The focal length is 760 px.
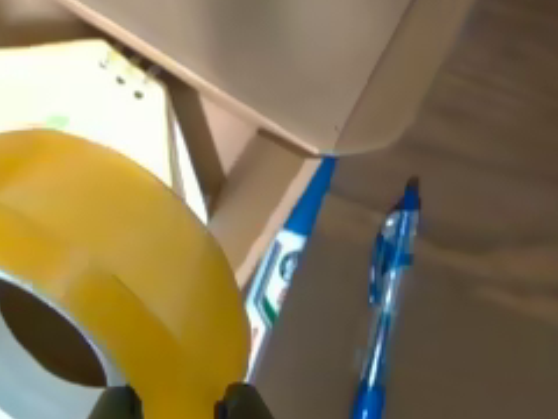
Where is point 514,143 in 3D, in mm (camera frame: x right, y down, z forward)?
(99, -29, 337)

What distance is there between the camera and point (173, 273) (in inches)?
3.81

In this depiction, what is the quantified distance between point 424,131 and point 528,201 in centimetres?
5.6

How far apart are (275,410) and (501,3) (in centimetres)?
19.9

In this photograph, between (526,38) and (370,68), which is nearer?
(370,68)

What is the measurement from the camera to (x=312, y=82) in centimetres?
22.1

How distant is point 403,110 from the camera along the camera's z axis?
0.202 meters

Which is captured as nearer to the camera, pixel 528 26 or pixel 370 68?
pixel 370 68

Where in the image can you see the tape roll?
[47, 324]

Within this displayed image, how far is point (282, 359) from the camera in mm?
338

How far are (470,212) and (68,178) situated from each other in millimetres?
267

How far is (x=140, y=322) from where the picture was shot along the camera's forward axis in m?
0.092

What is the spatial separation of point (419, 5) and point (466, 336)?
0.174 meters

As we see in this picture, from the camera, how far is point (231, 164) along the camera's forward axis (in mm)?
319

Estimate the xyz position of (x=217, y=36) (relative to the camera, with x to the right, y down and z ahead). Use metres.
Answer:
(-0.018, -0.050, 0.214)

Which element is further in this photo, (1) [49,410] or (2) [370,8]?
(2) [370,8]

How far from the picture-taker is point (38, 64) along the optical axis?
26.8 centimetres

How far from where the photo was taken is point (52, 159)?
0.320 ft
